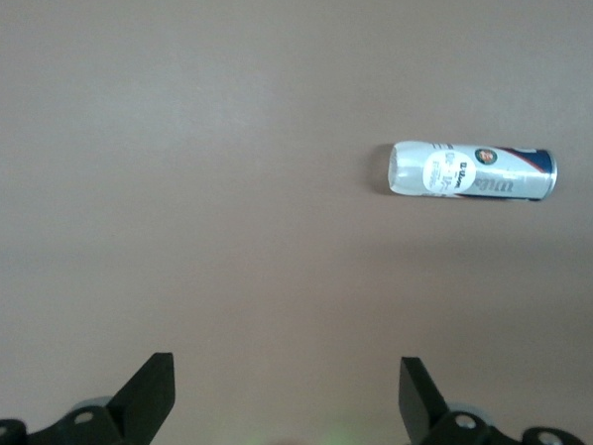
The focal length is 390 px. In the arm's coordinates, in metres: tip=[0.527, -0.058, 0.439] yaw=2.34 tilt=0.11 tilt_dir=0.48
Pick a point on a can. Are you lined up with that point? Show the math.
Can: pixel (443, 169)
Going straight down, the gripper lands at: (313, 218)
Offset right in the picture: about 0.175 m
Offset up in the picture: about 0.074 m
Picture right, in the arm's axes = (cos(yaw), sin(yaw)) = (cos(2.34), sin(2.34)) = (-0.696, 0.718)
Picture up, in the arm's axes = (-sin(yaw), cos(yaw)) = (-0.718, -0.696)
Move = offset right * picture right + offset up * picture up = 0.175 * (-0.696, 0.718) + 0.074 * (-0.718, -0.696) = (-0.175, 0.074) m
Goal = tip + move = (0.527, -0.058) + (-0.175, 0.074) = (0.352, 0.016) m
Distance to move = sqrt((-0.175)^2 + 0.074^2) = 0.190 m
Lined up (within 0.02 m)? 0.190 >= 0.02, so no
